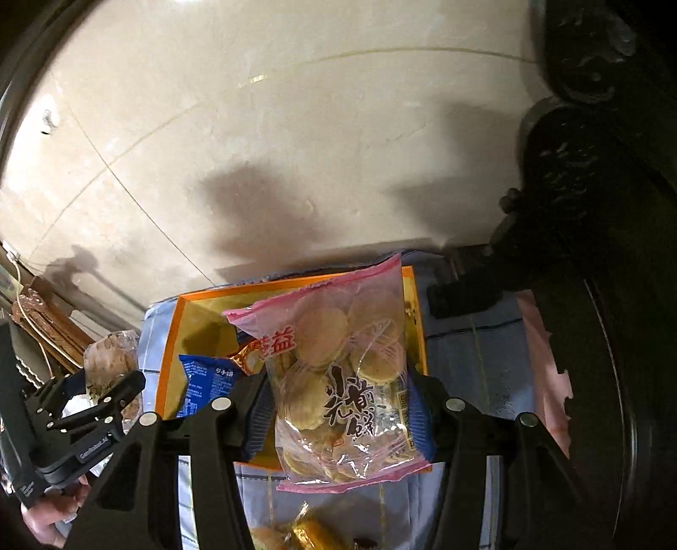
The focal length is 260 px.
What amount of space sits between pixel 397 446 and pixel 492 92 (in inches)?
11.26

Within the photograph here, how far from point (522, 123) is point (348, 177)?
18.6 centimetres

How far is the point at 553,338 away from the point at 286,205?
37.3 centimetres

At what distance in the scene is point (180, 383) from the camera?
0.29 m

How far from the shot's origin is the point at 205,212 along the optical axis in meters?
0.29

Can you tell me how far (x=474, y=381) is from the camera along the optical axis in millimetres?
294

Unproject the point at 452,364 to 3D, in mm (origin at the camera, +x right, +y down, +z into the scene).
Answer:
(151, 104, 315)

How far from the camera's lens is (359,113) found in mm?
198

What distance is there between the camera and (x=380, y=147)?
23.0 cm

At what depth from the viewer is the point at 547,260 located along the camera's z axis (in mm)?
246

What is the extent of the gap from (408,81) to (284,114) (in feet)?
0.38

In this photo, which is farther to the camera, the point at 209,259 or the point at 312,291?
the point at 209,259

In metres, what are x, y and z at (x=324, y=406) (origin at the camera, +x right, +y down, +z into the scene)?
(-0.006, 0.047, 0.095)

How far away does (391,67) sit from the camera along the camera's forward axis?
0.514 ft

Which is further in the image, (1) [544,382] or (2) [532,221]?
(1) [544,382]

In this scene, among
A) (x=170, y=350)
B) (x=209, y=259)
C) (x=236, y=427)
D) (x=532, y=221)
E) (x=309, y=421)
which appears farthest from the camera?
(x=209, y=259)

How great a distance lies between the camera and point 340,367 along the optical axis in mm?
98
